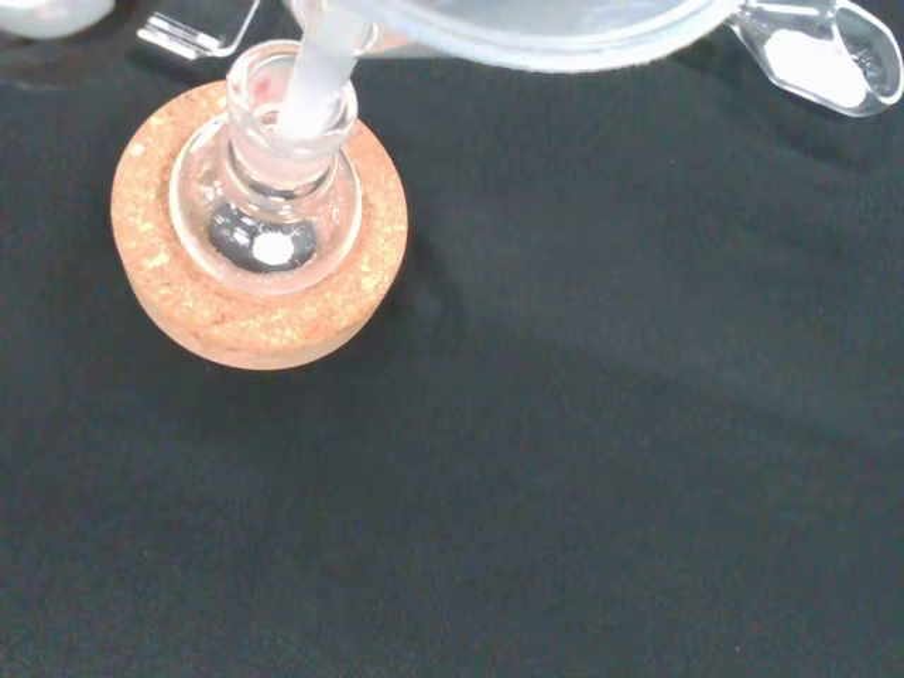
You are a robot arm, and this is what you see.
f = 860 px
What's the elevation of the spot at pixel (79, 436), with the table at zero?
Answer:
0.0 centimetres
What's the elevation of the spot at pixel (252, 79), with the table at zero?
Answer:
8.5 centimetres
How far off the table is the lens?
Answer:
25.4 centimetres
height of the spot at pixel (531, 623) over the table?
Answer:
0.0 centimetres
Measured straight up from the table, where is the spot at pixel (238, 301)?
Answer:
2.9 centimetres
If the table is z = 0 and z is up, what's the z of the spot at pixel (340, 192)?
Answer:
4.5 centimetres
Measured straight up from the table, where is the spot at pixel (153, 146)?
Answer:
2.9 centimetres
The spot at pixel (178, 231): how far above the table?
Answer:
3.0 centimetres
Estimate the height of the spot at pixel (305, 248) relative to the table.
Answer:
3.3 centimetres
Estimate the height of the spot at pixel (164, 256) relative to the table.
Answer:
2.9 centimetres
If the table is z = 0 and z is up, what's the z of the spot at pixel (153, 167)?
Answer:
2.9 centimetres
